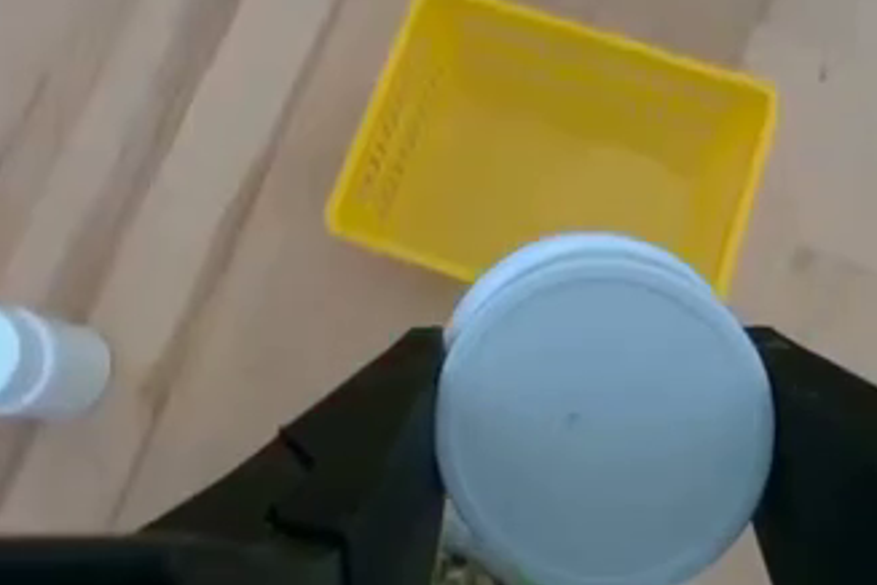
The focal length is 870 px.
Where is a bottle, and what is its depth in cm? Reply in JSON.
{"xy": [604, 409], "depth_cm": 9.5}
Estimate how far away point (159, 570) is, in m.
0.036
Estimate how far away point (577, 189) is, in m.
0.391
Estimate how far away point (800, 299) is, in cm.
37.7
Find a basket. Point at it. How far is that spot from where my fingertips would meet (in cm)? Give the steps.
Where the fingertips would meet: pixel (585, 364), depth ≈ 10.9 cm
Basket: pixel (551, 170), depth ≈ 39.3 cm
Forward = object depth − fingertip depth = 39.3 − 10.9 = 28.4 cm
Right of the fingertips ≈ 1.2 cm
Down from the fingertips ≈ -3.9 cm
Total distance = √(forward² + right² + down²) = √(28.4² + 1.2² + (-3.9)²) = 28.7 cm
